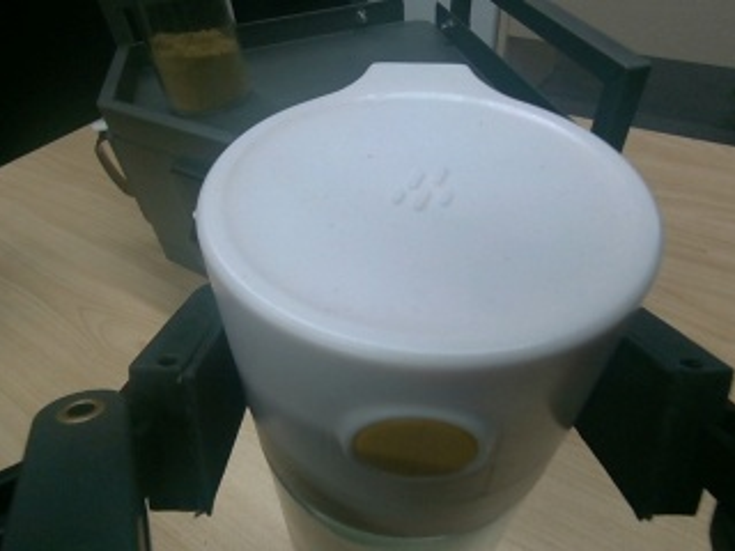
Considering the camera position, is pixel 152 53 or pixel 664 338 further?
pixel 152 53

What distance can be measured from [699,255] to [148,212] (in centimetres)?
41.5

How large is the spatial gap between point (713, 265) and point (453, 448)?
1.303ft

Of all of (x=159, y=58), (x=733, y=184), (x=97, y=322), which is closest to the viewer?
(x=159, y=58)

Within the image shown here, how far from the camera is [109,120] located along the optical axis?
0.315 meters

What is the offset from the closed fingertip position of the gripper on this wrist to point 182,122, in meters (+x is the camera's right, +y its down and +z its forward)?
(-0.112, -0.094, 0.170)

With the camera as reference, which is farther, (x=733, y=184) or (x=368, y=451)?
(x=733, y=184)

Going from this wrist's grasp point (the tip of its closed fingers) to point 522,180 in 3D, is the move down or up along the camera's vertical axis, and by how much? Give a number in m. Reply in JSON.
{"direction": "up", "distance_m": 0.019}

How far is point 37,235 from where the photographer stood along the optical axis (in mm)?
450

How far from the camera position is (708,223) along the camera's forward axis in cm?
40.2

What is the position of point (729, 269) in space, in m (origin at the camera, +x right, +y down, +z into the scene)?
(0.262, -0.004, 0.365)

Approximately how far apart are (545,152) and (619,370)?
35mm

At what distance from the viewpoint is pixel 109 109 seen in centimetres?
30.6

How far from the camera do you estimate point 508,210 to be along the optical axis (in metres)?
0.060

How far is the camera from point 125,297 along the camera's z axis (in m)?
0.383

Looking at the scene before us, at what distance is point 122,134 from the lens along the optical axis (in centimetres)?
31.6

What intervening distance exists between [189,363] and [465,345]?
0.040 metres

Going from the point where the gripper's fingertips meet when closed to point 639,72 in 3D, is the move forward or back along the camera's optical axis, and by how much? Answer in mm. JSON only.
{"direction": "forward", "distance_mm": 95}

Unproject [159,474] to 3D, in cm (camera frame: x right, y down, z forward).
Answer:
(-2.9, 2.8, 7.0)

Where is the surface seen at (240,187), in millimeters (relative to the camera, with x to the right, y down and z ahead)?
(-16, -11, 62)

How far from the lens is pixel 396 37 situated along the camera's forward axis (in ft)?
1.360

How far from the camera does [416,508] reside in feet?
0.219

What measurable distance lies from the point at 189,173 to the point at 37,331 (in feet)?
0.590

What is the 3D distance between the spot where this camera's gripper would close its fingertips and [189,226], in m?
0.279

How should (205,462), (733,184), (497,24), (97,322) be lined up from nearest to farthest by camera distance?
(205,462) < (97,322) < (733,184) < (497,24)

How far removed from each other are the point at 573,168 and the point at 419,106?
2.5cm

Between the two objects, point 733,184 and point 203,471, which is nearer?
point 203,471
